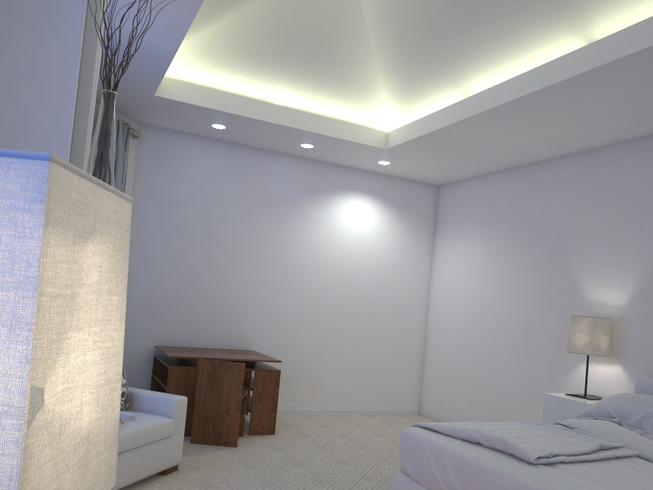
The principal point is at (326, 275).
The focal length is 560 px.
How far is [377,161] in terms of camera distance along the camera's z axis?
5.42 metres

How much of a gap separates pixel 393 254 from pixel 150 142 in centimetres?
266

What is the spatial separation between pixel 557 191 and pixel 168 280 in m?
3.42

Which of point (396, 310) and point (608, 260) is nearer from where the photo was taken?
point (608, 260)

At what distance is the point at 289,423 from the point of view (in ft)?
16.6

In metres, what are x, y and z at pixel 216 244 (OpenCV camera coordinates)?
(-1.01, -0.29, 5.17)

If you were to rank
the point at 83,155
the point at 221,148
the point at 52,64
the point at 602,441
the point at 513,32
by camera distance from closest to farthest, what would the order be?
the point at 52,64, the point at 83,155, the point at 602,441, the point at 513,32, the point at 221,148

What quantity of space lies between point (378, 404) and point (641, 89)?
3801mm

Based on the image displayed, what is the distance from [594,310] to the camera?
168 inches

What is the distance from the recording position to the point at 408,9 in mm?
3814

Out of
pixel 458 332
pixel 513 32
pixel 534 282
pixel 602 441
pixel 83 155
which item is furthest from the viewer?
pixel 458 332

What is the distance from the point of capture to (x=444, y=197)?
611 cm

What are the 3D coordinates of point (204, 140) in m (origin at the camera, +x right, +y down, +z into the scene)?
(-1.11, -1.23, 5.12)

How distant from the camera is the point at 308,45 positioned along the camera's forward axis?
4.25 meters

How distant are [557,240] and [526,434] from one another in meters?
2.32

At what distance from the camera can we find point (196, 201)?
5090 millimetres

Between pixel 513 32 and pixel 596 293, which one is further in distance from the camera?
pixel 596 293

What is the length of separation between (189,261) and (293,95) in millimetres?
1712

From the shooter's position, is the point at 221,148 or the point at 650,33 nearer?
the point at 650,33

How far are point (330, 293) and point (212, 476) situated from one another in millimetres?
2587

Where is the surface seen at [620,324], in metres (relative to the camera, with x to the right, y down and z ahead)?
(2.12, 0.35, 4.06)

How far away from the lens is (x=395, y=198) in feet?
19.7

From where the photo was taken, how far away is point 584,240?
442 cm
